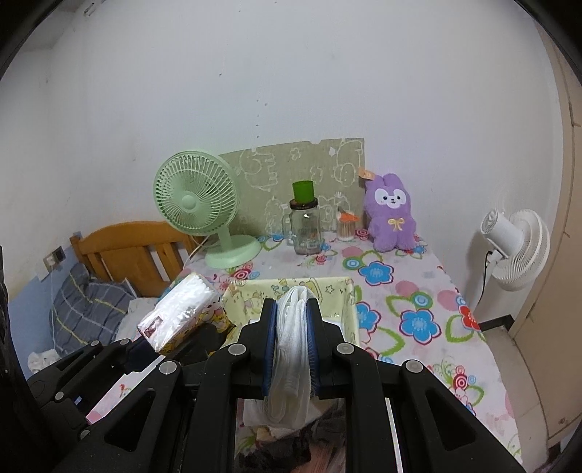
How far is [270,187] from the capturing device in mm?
662

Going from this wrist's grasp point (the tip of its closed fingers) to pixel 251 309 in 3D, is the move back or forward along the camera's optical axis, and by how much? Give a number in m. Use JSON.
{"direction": "forward", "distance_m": 0.251}

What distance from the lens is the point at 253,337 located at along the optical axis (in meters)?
0.09

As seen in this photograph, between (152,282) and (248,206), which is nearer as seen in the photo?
(248,206)

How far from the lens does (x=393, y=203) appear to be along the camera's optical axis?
0.53m

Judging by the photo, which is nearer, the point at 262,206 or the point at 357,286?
the point at 357,286

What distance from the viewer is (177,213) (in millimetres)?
473

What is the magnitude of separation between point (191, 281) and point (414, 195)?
0.69m

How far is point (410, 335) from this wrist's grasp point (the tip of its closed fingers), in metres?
0.30

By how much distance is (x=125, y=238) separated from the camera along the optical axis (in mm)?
782

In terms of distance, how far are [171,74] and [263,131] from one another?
1.292 ft

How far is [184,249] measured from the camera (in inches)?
31.55

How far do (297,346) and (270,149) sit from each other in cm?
60.7

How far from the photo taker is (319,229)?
567 mm

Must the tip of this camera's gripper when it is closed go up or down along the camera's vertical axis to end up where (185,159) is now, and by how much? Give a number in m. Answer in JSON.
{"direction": "up", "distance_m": 0.230}

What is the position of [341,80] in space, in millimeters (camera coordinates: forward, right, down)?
(475, 144, -465)

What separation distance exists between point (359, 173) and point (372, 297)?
0.37 metres

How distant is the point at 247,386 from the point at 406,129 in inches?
27.49

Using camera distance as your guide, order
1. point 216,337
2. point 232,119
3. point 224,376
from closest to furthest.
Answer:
point 224,376 → point 216,337 → point 232,119

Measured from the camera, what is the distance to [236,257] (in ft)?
1.98

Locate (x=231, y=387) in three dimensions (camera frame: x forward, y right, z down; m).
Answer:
(0.060, -0.019, 0.044)

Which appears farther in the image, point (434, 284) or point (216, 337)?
point (434, 284)

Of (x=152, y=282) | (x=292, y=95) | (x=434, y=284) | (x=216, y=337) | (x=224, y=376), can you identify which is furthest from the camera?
(x=152, y=282)

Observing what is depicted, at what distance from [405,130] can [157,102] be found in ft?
2.60

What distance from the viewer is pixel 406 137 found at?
53.1 cm

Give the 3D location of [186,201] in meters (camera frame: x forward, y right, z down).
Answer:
(0.449, -0.226, -0.106)

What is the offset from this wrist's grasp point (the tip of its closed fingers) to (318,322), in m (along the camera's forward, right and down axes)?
(-0.034, 0.012, -0.004)
